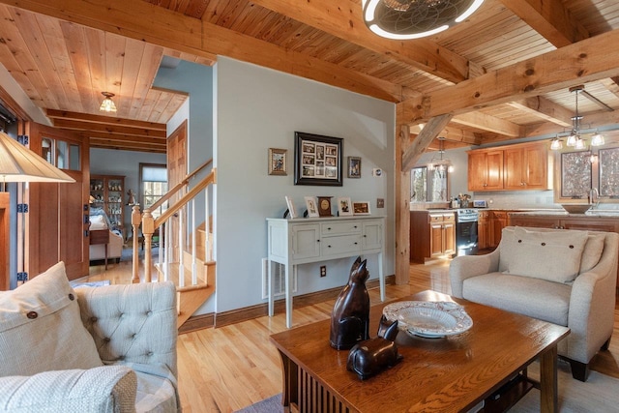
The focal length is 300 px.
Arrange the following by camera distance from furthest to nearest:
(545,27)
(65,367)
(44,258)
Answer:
(44,258)
(545,27)
(65,367)

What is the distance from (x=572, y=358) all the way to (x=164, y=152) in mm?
9101

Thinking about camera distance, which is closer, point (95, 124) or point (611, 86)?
point (611, 86)

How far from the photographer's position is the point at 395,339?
130 cm

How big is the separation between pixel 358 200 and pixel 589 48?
242 cm

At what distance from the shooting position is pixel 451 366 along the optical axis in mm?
1187

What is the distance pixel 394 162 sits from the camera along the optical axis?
13.3ft

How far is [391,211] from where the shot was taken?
13.3ft

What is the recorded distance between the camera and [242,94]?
9.32ft

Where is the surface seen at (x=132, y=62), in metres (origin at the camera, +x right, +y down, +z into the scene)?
(-1.55, -1.26, 2.65)

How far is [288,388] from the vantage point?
57.0 inches

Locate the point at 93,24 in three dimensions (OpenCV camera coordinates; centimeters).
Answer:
(-152, -128, 215)

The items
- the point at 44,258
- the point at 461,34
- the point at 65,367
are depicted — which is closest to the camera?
the point at 65,367

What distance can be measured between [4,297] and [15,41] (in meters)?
2.38

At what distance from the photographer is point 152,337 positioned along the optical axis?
130 cm

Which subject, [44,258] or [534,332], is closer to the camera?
[534,332]

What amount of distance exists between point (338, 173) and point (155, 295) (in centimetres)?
251

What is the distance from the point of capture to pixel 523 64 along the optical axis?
2889 mm

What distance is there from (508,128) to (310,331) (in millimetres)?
6371

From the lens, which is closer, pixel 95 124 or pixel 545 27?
pixel 545 27

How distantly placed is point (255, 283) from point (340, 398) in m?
2.05

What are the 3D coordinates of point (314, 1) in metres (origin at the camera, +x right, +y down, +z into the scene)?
(0.04, -1.53, 2.28)

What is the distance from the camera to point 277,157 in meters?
3.04
